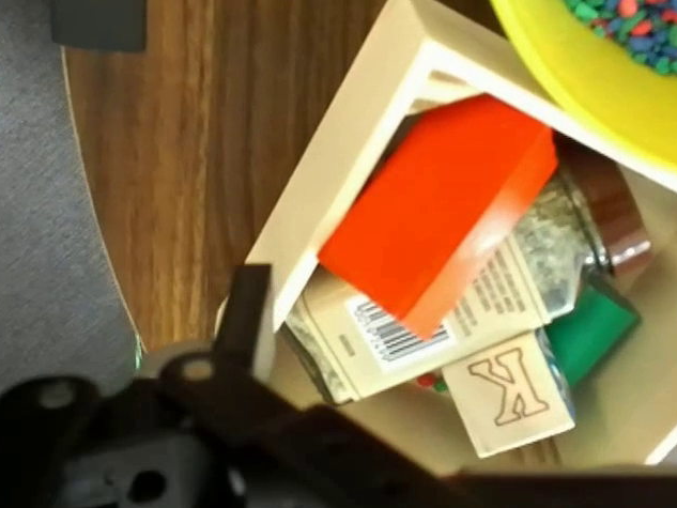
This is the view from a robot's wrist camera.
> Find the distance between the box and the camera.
8.4 in
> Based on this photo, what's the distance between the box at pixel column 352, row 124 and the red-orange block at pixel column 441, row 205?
1.5 in
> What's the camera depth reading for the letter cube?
9.1 in
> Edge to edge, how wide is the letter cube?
1.3 in
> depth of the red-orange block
7.5 in
